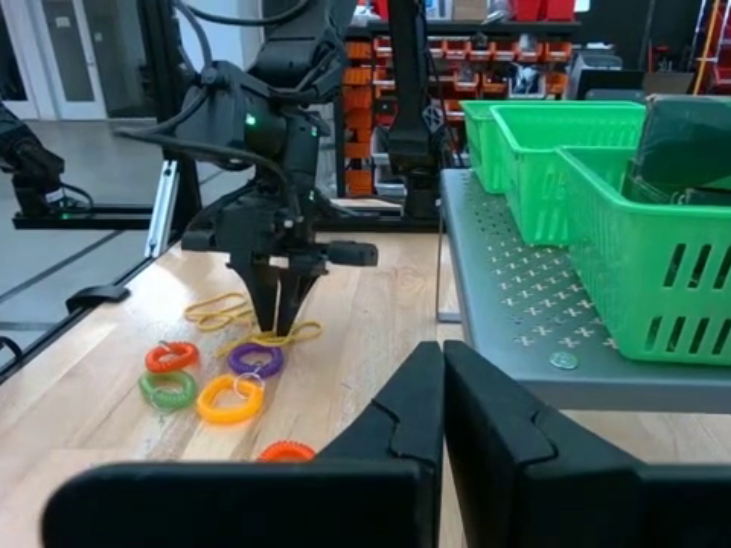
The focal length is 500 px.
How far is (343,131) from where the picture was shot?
2486 mm

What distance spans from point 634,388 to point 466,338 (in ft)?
0.204

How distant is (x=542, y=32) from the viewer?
6.450 feet

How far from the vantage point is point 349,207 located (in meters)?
0.782

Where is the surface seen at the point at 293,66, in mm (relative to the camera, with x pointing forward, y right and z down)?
(415, -60, -174)

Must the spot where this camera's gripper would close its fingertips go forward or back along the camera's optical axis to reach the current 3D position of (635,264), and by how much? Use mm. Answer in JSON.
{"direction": "forward", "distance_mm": 33}

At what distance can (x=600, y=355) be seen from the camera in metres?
0.166

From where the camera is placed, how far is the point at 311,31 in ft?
1.401

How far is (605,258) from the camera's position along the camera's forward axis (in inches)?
6.61

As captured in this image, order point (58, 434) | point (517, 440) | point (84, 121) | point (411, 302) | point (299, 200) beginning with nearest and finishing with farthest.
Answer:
point (517, 440), point (58, 434), point (299, 200), point (411, 302), point (84, 121)

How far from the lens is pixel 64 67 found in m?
4.740

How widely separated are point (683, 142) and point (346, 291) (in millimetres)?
444

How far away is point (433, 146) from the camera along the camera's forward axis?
68.5 centimetres

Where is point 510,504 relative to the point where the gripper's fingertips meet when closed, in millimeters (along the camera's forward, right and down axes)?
(-48, 2, 10)

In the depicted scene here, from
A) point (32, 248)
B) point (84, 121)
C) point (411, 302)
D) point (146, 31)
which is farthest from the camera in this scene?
point (84, 121)

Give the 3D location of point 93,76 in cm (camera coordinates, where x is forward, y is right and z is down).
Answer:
(477.5, -257.2, -187.0)

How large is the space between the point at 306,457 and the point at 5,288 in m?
2.572

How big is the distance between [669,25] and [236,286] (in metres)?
4.159

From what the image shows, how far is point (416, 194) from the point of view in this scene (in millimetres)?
729

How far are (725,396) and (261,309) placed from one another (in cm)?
36.9

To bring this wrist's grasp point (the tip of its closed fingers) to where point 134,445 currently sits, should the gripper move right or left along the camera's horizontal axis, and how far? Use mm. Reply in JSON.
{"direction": "left", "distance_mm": 178}

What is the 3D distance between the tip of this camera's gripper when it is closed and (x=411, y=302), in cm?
43.9

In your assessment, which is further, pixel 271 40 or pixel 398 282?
pixel 398 282

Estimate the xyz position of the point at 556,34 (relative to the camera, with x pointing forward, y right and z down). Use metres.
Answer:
(1.967, 0.780, -0.978)

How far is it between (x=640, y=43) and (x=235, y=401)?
13.791 ft

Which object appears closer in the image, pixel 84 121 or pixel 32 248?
pixel 32 248

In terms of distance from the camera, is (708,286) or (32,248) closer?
(708,286)
